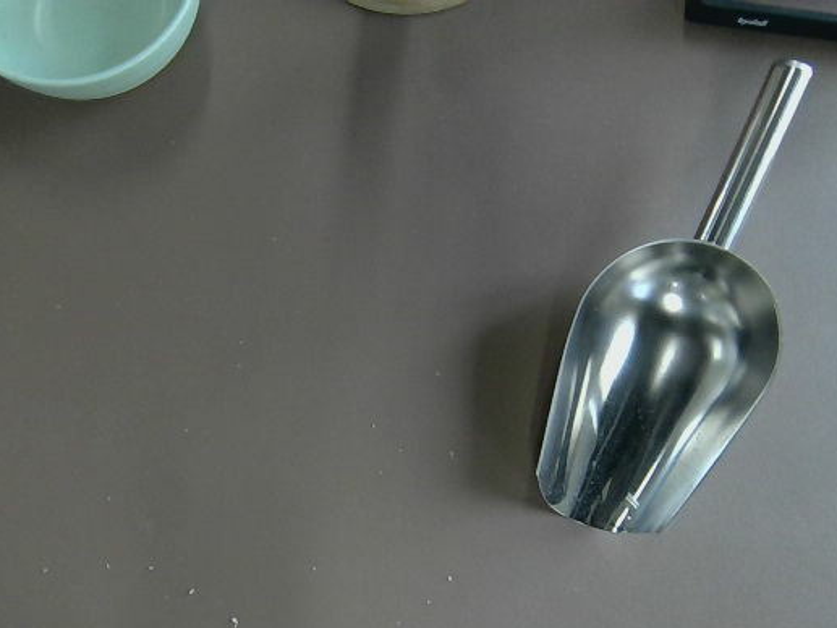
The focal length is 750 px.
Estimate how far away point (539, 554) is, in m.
0.388
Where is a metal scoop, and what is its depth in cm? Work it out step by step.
Location: (671, 348)
Edge pixels: (627, 252), (778, 350)
Apparent size = √((778 - 627)² + (350 - 252)²) = 180 px
Real size ≈ 8.5 cm
Distance = focal length · real size / apparent size = 750 · 8.5 / 180 = 35.4 cm
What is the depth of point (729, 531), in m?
0.389
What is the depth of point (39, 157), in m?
0.406
